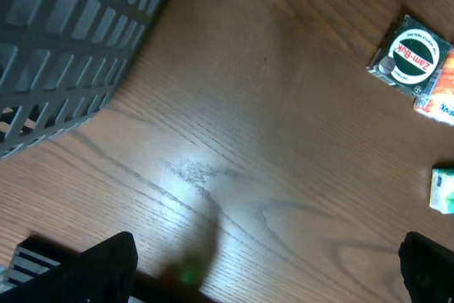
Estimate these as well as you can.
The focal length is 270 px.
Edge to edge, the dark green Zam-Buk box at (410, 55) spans 6 cm.
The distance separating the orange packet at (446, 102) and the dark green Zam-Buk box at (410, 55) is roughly 6 cm.
